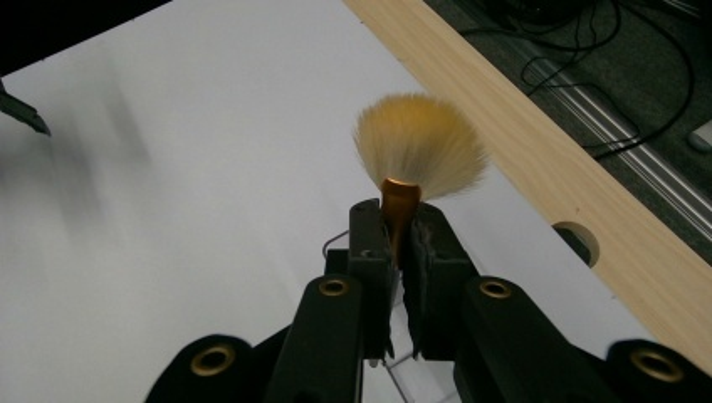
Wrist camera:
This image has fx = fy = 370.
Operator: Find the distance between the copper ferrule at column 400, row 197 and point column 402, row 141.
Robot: ~0.014 m
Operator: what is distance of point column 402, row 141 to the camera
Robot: ~0.093 m
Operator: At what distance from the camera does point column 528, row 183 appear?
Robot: ~0.379 m
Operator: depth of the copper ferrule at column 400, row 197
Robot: ~0.092 m
